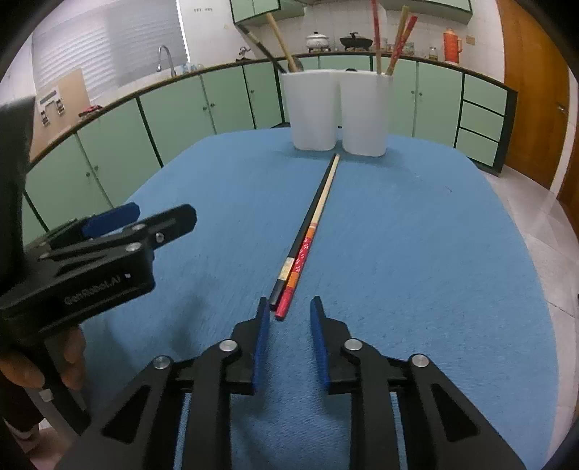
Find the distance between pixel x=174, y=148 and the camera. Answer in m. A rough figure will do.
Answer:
1.26
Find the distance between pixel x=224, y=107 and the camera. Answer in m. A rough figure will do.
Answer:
1.44
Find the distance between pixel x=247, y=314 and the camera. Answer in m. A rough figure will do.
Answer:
0.14
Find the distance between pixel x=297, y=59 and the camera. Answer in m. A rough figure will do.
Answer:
0.25
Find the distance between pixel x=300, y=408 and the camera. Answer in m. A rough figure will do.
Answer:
0.10
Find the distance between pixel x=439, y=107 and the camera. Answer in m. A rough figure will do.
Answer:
1.16
